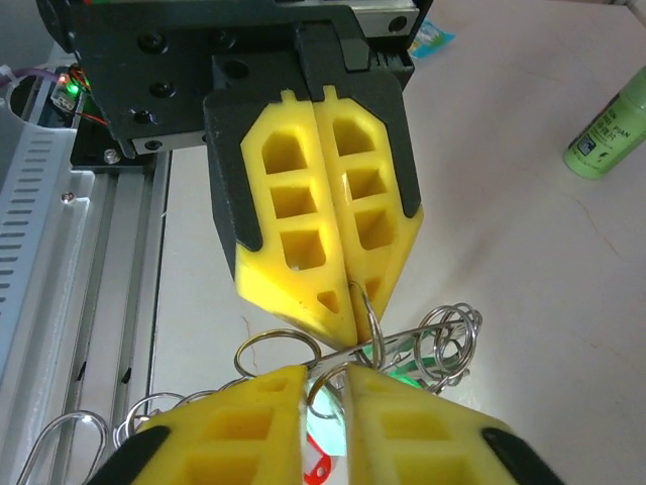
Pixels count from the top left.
Depth reading at the surface at (486, 286)? [centimeters] No need to be exact.
Answer: 34
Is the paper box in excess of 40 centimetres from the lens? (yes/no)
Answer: Can't see any paper box.
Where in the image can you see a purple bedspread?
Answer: Not in this picture.
Of the red tag and the surface at (399, 107), which lies nearer to the camera?
Answer: surface at (399, 107)
